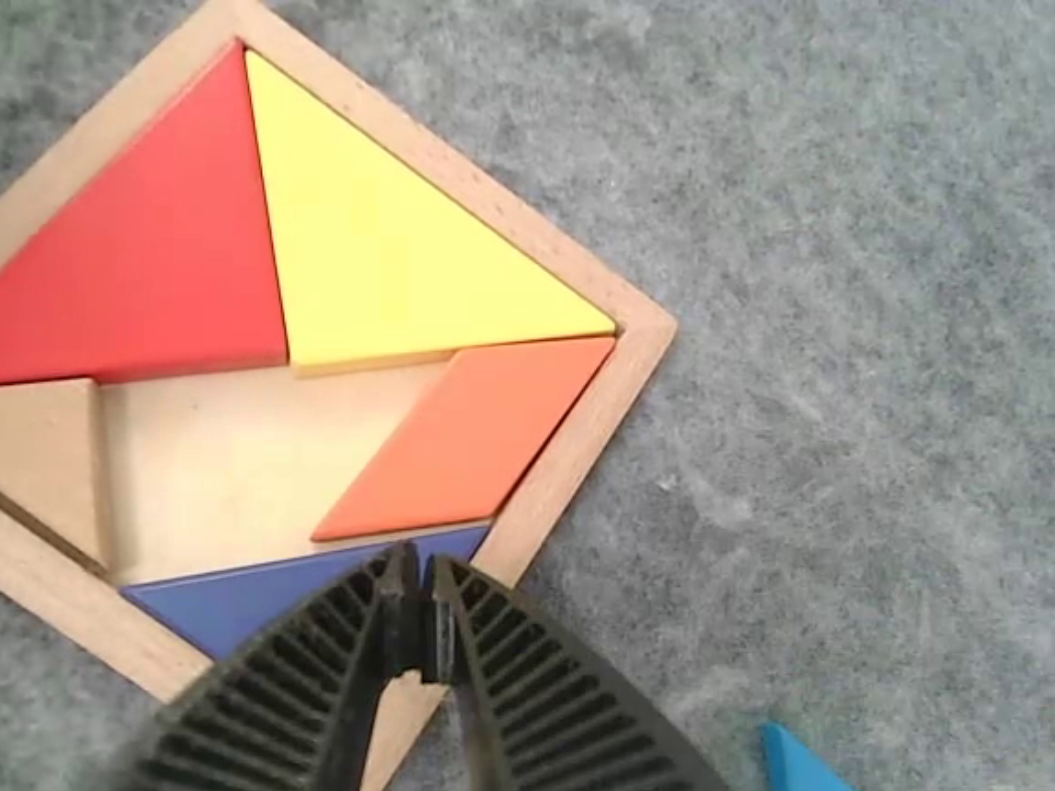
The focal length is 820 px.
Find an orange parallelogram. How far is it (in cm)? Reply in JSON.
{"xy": [459, 443], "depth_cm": 16.5}
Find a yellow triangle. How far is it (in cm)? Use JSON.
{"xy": [386, 241], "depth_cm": 17.0}
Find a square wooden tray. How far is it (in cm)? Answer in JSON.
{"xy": [635, 360], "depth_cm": 17.9}
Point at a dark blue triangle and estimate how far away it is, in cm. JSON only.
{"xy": [241, 606], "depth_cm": 15.1}
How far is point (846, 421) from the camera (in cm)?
19.9
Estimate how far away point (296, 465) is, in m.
0.16
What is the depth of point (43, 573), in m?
0.14
